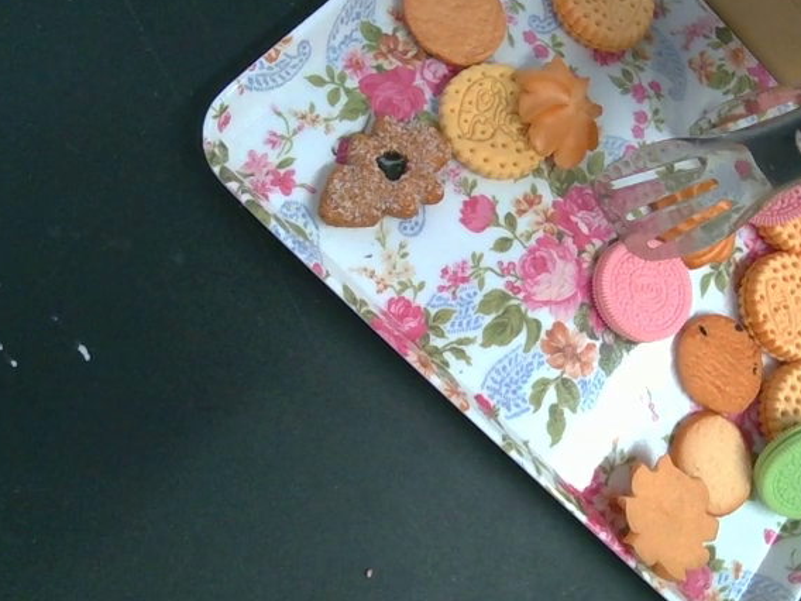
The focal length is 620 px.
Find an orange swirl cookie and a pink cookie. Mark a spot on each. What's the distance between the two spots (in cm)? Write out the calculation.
Orange swirl cookie: at (786, 296), depth ≈ 26.8 cm
Pink cookie: at (640, 289), depth ≈ 25.3 cm
Offset across the image ≈ 6.9 cm
Depth offset = 26.8 − 25.3 = 1.5 cm
Distance = √(offset across the image² + depth offset²) = √(6.9² + 1.5²) = 7.1 cm
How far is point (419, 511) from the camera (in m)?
0.225
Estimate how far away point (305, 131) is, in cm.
22.8
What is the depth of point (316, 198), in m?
0.226
